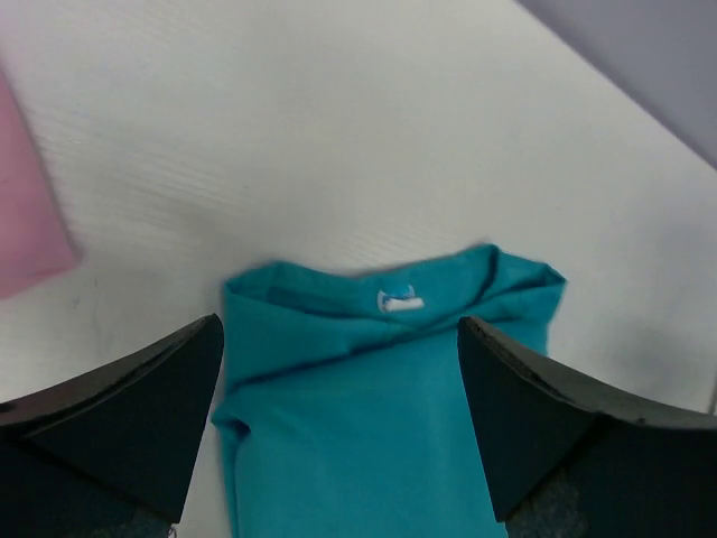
Operator: How far into the scene is point 555,181, counting from the camera? Measure in mm.
Robot: about 341 millimetres
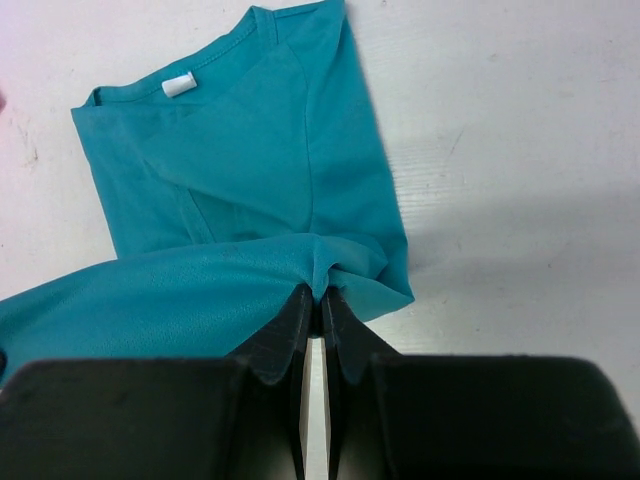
Operator: How far into the scene is point 219,98, counting from the camera? Measure in mm.
Robot: about 301 millimetres
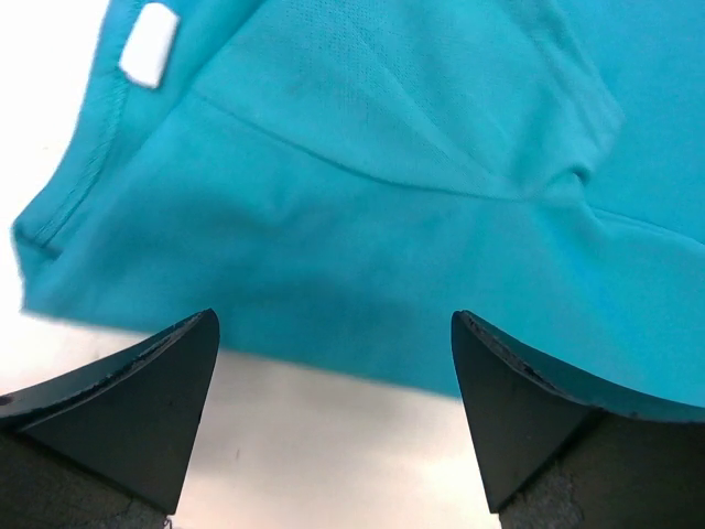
Operator: How far into the scene is point 111,44, counting from the camera? Measure in mm.
Robot: about 155 millimetres
